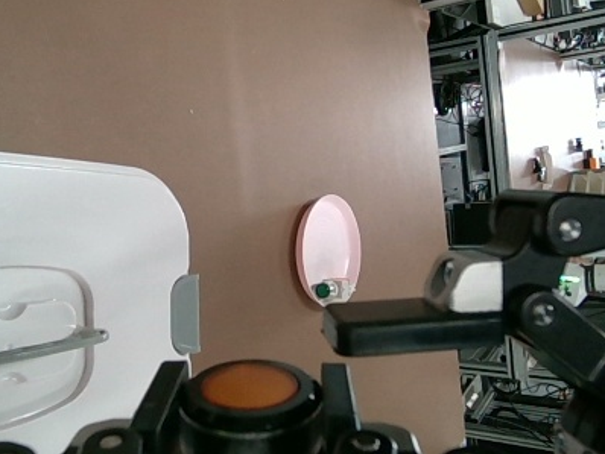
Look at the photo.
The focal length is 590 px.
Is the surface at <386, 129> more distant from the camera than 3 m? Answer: No
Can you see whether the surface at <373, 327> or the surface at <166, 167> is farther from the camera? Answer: surface at <166, 167>
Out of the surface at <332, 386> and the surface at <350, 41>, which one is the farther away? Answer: surface at <350, 41>
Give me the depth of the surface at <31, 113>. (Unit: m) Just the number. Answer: 0.535
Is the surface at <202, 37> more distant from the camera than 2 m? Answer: No
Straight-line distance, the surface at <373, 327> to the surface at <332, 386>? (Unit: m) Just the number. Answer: 0.024
